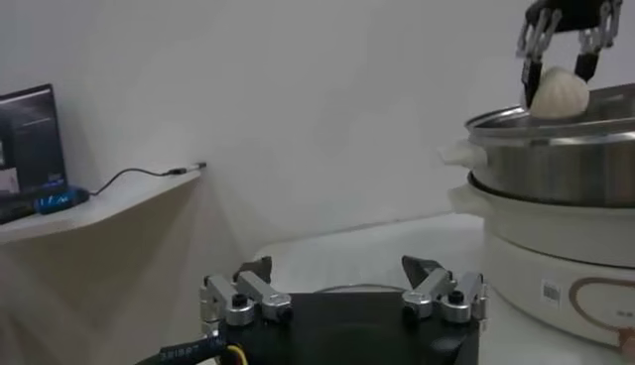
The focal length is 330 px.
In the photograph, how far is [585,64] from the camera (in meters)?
0.410

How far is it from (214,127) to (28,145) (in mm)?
445

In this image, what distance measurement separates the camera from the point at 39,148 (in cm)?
75.1

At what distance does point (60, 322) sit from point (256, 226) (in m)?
0.667

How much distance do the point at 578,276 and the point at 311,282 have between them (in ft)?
1.219

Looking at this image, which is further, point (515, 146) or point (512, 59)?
point (512, 59)

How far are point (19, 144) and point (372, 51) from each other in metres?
0.838

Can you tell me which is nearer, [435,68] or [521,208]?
[521,208]

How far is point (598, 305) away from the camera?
291mm

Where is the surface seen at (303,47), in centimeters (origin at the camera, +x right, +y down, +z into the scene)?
(-3.7, -29.0, 68.2)

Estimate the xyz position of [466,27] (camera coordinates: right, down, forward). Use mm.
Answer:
(288, -312, 637)

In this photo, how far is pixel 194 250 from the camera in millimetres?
815

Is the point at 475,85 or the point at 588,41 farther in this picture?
the point at 475,85

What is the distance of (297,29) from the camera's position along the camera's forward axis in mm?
676

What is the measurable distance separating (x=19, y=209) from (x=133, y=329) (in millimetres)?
468

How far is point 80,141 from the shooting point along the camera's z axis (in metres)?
0.787

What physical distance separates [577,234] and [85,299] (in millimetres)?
1093

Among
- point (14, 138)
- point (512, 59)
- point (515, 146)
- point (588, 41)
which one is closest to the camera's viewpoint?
point (515, 146)

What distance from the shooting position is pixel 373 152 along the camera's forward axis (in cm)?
71.3

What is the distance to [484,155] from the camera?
359mm

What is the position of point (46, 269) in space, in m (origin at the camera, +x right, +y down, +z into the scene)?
(-0.749, 0.228, 0.880)

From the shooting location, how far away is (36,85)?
77.1 centimetres

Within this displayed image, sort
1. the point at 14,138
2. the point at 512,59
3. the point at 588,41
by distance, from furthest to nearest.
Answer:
the point at 14,138, the point at 512,59, the point at 588,41
